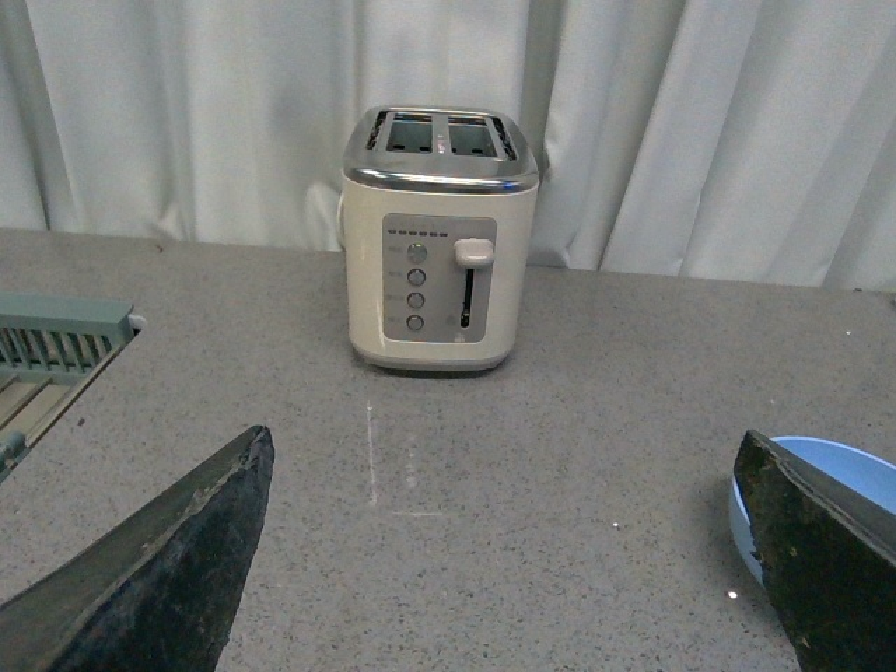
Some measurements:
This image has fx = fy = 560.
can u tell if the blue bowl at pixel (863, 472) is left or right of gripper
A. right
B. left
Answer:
A
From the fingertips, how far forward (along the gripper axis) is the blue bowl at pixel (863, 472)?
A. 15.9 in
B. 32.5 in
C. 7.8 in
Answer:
C
